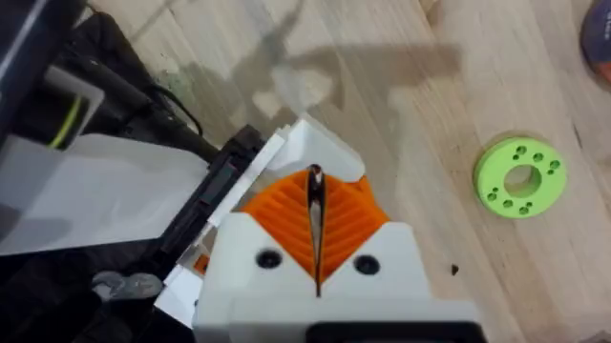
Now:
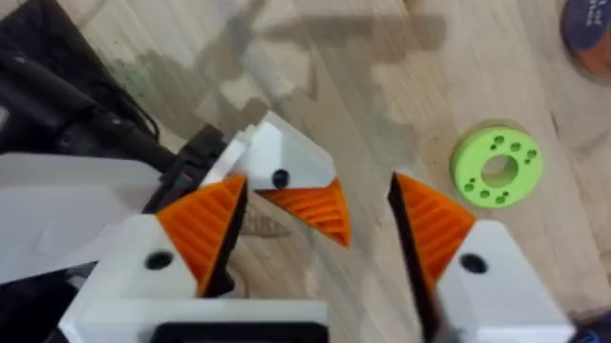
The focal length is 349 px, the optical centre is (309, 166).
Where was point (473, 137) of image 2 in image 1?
[495, 147]
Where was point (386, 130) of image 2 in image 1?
[409, 139]
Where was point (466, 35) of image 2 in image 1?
[487, 50]
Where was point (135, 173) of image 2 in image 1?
[184, 161]
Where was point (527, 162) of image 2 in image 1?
[550, 173]
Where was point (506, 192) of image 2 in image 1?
[529, 203]
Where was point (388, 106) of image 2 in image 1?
[411, 116]
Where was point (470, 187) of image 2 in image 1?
[493, 196]
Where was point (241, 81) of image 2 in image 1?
[272, 92]
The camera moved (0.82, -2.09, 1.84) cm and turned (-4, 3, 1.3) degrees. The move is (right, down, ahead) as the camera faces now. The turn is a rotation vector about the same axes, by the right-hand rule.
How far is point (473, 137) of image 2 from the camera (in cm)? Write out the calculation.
Match in image 1: (495, 147)
Lens distortion: small
Without the rotation = (495, 147) rotated by (4, -3, -1.3) degrees = (473, 119)
Disparity in y = 119 - 137 = -18 px
Pixels from centre = 119 - 166 = -47 px
Depth = (focal length * move down - pixels from centre * move ahead) / disparity = (349 * (-2.09) - (-47) * 1.84) / (-18) = (-729.41 - (-86.48)) / (-18) = -642.93 / (-18) = 35.7 cm
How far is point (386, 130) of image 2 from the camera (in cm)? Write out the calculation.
Match in image 1: (409, 139)
Lens distortion: small
Without the rotation = (409, 139) rotated by (4, -3, -1.3) degrees = (389, 113)
Disparity in y = 113 - 130 = -17 px
Pixels from centre = 113 - 166 = -53 px
Depth = (focal length * move down - pixels from centre * move ahead) / disparity = (349 * (-2.09) - (-53) * 1.84) / (-17) = (-729.41 - (-97.52)) / (-17) = -631.89 / (-17) = 37.2 cm
